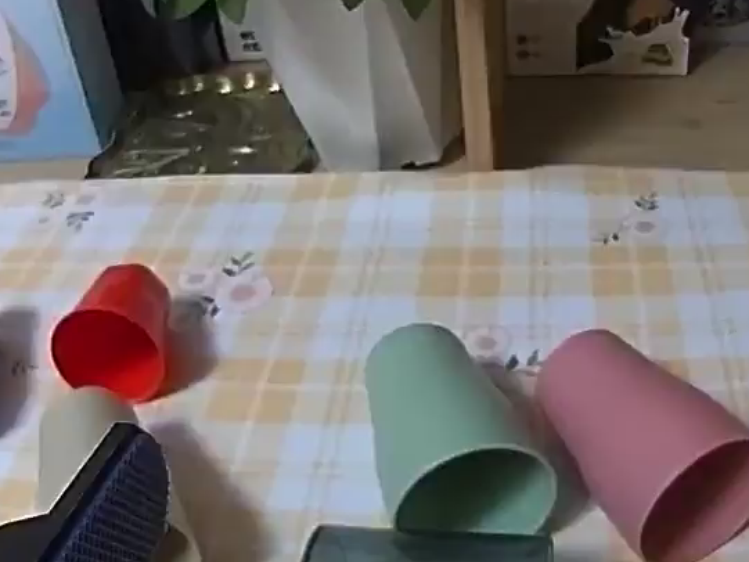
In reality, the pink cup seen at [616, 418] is 6 centimeters wide.
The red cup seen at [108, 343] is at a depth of 46 centimeters.
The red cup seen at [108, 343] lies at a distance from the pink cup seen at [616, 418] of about 29 centimeters.
